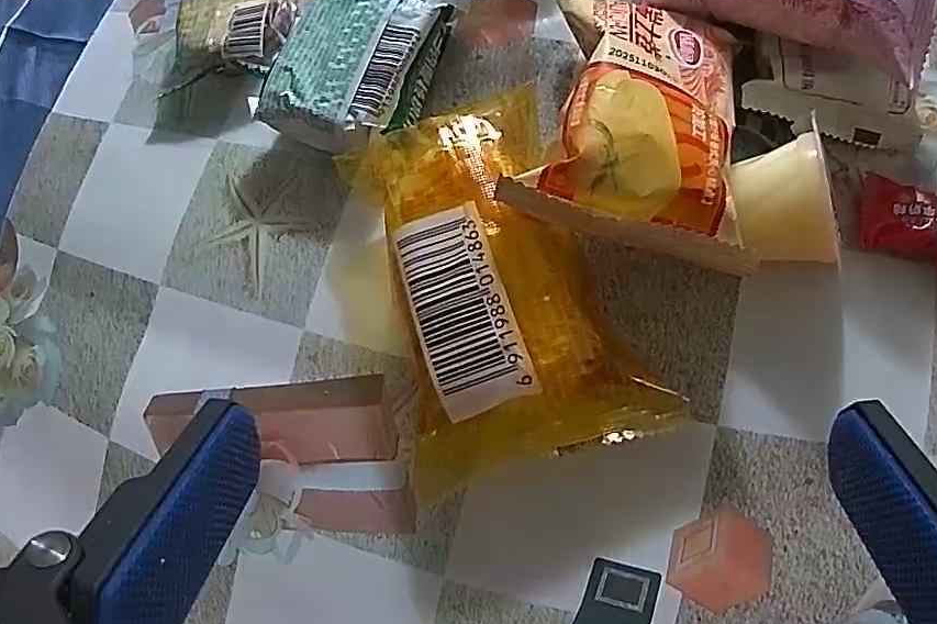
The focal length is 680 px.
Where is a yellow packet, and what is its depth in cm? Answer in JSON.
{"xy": [498, 291], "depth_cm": 16.5}
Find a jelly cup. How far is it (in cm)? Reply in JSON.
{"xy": [783, 199], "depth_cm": 17.2}
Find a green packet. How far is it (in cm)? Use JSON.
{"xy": [355, 56], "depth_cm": 21.6}
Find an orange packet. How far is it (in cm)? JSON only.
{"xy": [653, 140], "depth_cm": 16.7}
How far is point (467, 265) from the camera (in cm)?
16.7
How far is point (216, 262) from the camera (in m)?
0.221
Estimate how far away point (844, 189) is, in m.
0.205
